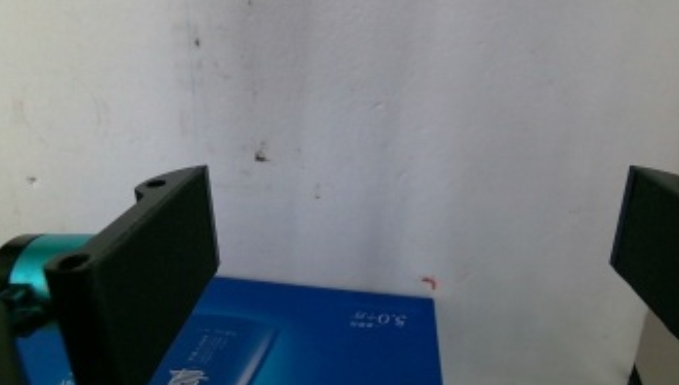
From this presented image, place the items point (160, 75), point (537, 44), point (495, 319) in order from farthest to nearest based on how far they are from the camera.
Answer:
point (495, 319) → point (160, 75) → point (537, 44)

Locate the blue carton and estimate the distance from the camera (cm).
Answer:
(330,357), 24.2 cm

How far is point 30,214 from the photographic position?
0.316 m

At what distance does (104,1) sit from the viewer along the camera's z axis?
0.263 m

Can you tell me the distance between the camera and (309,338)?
0.839ft

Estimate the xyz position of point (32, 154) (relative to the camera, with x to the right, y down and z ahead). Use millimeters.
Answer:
(-195, -25, 301)

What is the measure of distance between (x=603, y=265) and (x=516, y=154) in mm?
95

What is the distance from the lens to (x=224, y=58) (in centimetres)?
26.4

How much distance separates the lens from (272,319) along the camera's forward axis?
0.271m

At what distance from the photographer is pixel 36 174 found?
1.002 ft

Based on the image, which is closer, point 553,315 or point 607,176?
point 607,176

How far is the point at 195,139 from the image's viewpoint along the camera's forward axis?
282 millimetres

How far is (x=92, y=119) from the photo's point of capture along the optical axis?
0.287 metres

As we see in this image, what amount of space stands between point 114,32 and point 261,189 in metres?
0.124

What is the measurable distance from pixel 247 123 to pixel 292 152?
0.032 metres

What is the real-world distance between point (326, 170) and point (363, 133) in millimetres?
33

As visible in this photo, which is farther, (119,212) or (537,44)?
(119,212)

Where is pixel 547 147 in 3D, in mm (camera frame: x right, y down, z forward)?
(123, -26, 255)
